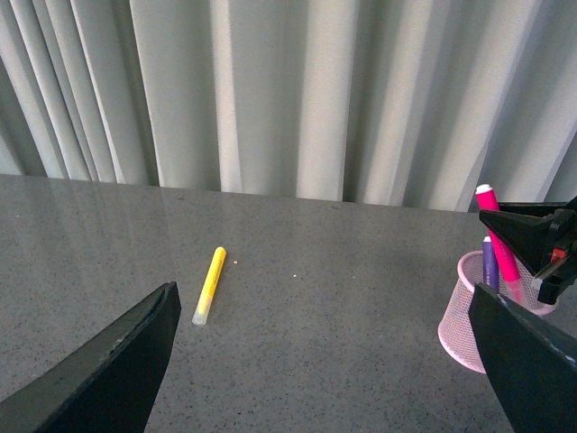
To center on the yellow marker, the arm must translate left.
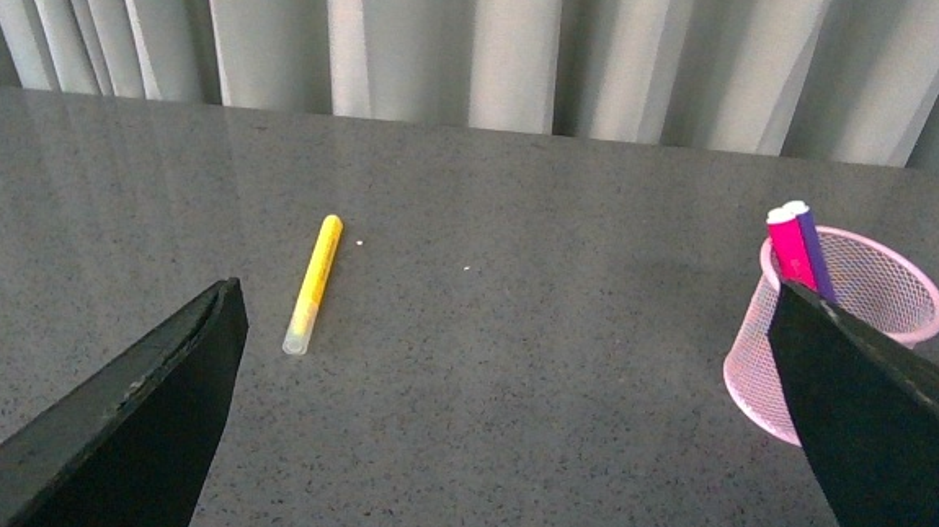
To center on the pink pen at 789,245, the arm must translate right.
